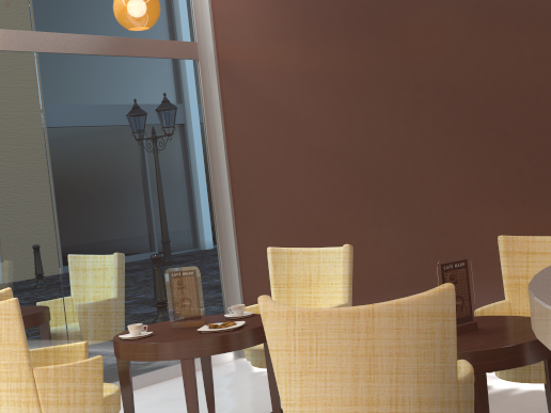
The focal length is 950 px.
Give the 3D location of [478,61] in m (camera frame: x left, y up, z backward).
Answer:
(-1.34, 0.96, -6.16)

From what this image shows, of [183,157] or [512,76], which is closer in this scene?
[512,76]

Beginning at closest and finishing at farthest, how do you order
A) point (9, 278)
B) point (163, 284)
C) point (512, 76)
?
1. point (512, 76)
2. point (9, 278)
3. point (163, 284)

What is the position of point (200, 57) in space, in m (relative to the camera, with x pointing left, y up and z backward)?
(0.61, 1.23, -7.85)

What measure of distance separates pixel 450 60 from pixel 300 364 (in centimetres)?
362

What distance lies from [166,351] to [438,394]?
1.99 m

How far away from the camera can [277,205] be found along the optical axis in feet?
24.9

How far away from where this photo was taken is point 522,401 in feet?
17.8

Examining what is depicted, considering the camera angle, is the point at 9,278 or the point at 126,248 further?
the point at 126,248

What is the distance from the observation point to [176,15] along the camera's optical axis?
25.3 feet

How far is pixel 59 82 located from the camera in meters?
6.84

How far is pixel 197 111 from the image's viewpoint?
7.80 m

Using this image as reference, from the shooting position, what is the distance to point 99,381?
463 centimetres

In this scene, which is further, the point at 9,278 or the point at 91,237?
the point at 91,237

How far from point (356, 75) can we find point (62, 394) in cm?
342

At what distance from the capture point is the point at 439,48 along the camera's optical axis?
638 centimetres

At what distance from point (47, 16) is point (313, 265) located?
2.62 m

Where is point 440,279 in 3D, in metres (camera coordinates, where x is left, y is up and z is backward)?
(-0.71, -0.31, -4.06)

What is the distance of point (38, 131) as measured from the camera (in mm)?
6687

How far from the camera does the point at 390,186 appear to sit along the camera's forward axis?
6800mm

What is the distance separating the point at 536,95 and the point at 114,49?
3179mm

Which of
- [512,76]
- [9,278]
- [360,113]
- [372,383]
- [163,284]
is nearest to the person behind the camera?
[372,383]

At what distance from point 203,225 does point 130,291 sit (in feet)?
2.98
